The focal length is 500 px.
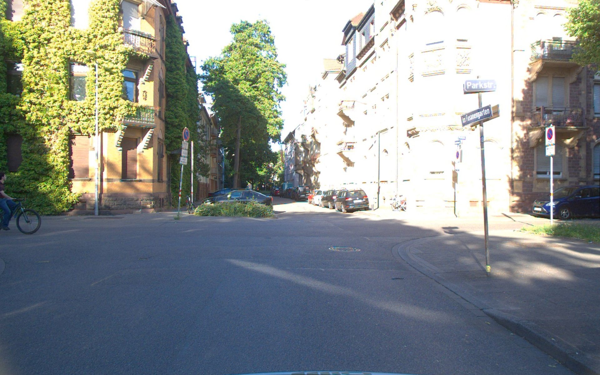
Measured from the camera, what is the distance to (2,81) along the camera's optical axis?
79.1 ft

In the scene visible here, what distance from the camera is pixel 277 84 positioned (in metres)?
50.3

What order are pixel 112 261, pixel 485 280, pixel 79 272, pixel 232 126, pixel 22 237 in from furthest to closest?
pixel 232 126, pixel 22 237, pixel 112 261, pixel 79 272, pixel 485 280

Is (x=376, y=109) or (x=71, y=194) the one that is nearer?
(x=71, y=194)

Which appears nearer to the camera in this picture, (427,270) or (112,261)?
(427,270)

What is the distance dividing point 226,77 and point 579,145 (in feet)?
109

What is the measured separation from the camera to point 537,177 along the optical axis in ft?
93.3

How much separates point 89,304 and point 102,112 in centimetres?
2001

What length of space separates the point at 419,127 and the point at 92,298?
24317 millimetres

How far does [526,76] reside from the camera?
28370 millimetres

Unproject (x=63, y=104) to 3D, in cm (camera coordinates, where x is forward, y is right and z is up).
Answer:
(2421, -1158, 366)

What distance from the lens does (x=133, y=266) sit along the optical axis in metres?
9.45

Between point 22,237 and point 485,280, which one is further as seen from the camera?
point 22,237

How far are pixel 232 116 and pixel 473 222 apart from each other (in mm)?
33439

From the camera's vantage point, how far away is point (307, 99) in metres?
79.2

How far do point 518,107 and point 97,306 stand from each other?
27.0m

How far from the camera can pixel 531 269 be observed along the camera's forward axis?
888 centimetres

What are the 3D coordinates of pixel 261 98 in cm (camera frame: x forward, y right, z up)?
(4931, -423, 797)

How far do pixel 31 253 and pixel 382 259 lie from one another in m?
7.86

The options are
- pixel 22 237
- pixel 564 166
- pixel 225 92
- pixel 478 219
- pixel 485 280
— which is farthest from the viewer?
pixel 225 92

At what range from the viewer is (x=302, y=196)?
61.2 metres

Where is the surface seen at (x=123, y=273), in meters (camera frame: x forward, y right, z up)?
(8.76, -3.15, -1.47)

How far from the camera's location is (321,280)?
8069 mm
